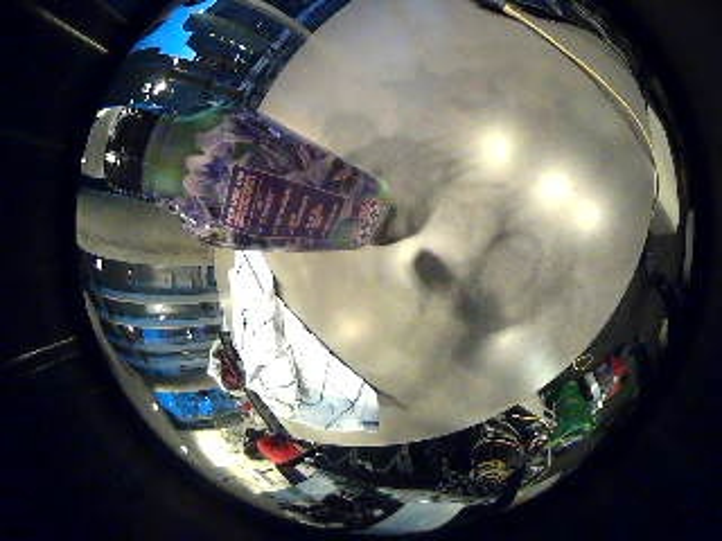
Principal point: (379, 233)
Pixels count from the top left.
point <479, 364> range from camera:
9.9cm.
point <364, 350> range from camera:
15.3cm.
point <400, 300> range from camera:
14.0cm.
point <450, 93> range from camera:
13.3cm.
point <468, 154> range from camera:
12.3cm.
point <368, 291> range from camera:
15.7cm.
